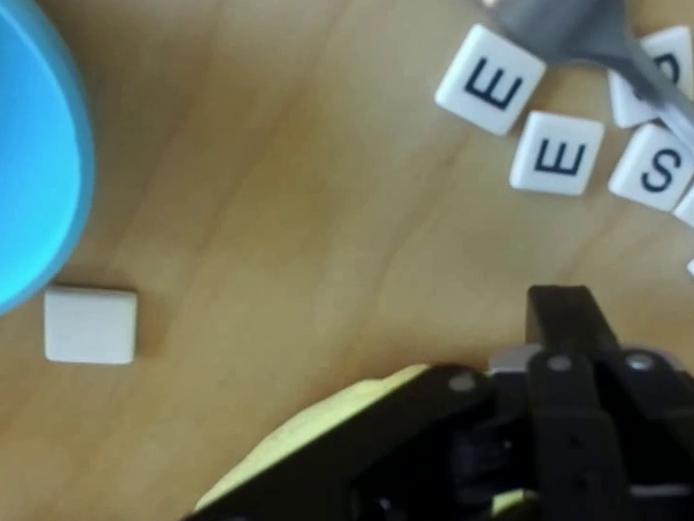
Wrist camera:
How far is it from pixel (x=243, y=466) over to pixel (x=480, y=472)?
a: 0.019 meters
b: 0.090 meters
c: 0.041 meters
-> b
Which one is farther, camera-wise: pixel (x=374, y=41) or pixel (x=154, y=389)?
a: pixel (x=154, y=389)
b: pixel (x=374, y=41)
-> a
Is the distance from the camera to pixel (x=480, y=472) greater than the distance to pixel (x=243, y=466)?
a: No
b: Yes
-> a
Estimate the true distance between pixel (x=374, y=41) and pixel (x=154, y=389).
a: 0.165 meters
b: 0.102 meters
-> b
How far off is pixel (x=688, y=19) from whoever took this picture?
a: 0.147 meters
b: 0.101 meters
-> a
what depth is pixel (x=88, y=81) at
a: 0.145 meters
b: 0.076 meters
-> a
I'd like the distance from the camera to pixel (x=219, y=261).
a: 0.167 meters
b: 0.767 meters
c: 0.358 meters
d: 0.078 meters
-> a
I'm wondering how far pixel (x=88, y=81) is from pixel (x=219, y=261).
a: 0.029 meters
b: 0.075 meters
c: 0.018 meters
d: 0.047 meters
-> d
